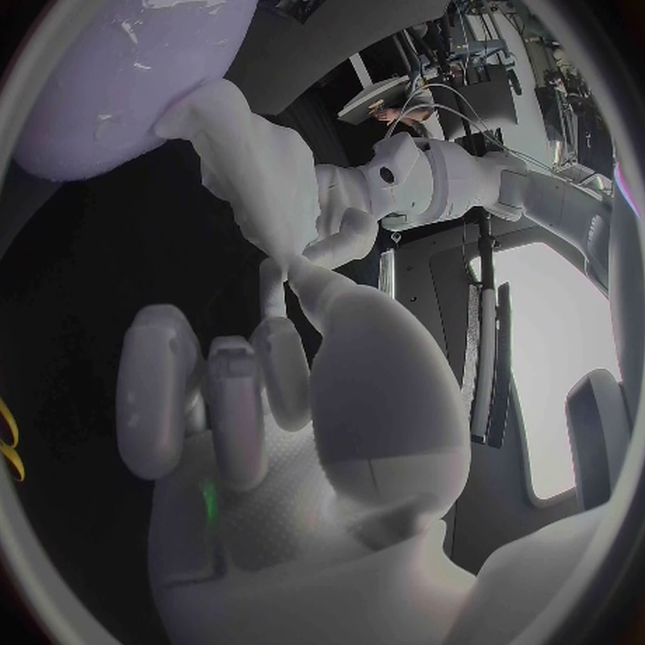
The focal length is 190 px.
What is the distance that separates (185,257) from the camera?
50.8 cm

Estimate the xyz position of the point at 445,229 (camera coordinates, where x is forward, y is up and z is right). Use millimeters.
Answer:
(2308, 1069, 1793)

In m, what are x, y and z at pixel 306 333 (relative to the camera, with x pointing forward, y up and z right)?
(1.045, -0.046, -0.088)

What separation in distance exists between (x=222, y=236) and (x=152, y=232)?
10.68 inches

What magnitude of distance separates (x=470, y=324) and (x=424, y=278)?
1919 mm

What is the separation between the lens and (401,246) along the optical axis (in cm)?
284.2

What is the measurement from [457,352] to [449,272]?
2.958 ft

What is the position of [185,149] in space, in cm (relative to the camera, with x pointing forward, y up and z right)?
(48.3, 53.1, -51.3)

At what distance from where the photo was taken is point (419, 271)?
224.0 centimetres

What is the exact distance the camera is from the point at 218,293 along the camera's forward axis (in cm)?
61.4

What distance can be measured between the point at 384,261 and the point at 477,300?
8.438 feet

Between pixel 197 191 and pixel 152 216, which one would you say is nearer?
pixel 152 216

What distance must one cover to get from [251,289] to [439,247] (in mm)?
2512

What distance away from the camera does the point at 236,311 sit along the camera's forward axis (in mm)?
680

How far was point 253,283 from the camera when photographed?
76.3 centimetres

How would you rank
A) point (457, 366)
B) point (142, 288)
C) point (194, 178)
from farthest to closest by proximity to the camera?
point (457, 366) > point (194, 178) > point (142, 288)

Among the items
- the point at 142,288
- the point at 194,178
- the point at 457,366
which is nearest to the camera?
the point at 142,288

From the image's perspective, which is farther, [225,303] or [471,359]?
[225,303]

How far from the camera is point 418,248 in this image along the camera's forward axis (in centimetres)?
251.1

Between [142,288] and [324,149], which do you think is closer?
[142,288]

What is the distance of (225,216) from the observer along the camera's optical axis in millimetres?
646

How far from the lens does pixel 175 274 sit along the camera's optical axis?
0.477 metres

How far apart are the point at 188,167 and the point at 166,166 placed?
92 mm
